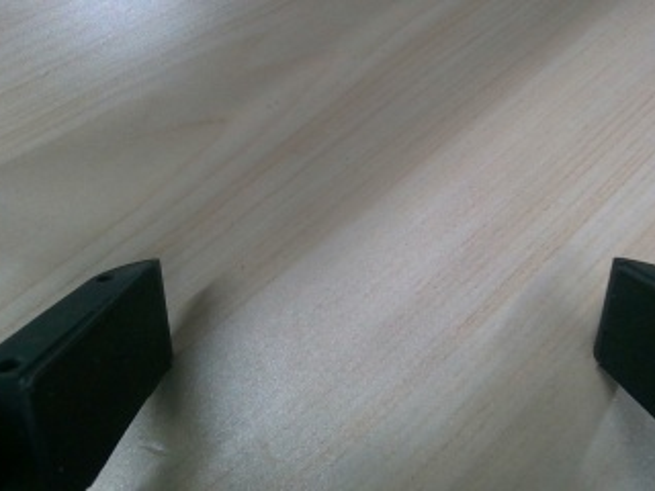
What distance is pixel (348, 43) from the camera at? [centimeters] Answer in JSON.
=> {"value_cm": 18.0}
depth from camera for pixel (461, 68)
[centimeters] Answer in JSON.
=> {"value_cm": 17.5}
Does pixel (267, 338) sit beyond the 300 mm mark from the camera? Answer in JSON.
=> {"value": false}
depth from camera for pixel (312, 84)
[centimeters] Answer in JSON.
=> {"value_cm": 17.1}
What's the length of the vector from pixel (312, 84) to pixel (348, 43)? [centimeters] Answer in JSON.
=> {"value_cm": 2.7}
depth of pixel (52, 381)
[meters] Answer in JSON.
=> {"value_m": 0.064}
